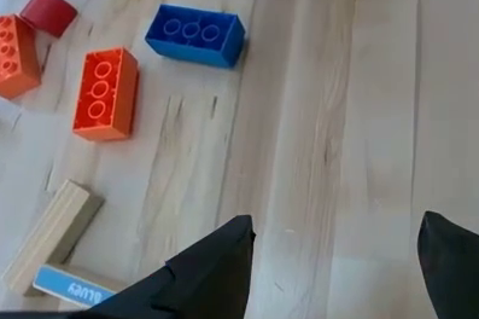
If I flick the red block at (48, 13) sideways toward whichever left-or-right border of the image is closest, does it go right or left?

left

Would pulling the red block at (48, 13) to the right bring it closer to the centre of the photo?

yes

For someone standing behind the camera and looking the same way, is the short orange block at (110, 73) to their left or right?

left

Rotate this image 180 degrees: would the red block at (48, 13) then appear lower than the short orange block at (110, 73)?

yes

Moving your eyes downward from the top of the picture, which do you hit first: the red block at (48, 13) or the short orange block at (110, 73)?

the red block

